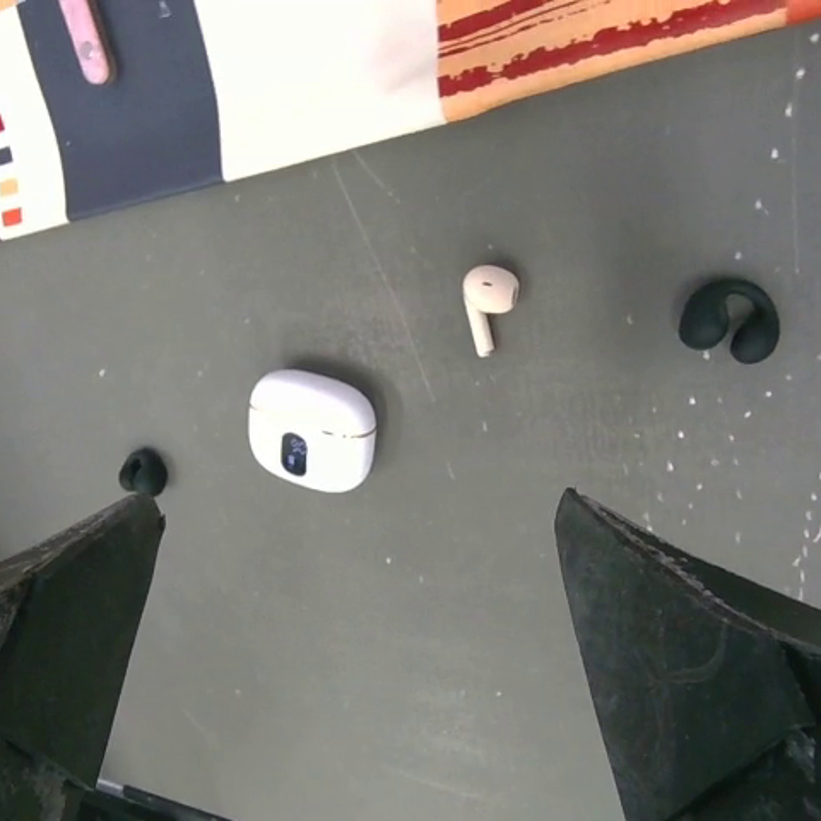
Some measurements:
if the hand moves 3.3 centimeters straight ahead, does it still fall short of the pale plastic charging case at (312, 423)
yes
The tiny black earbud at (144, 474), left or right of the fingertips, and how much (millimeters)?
left by 108 millimeters
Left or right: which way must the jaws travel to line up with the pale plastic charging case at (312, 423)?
left
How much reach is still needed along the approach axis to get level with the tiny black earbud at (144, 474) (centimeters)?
about 10.7 centimeters
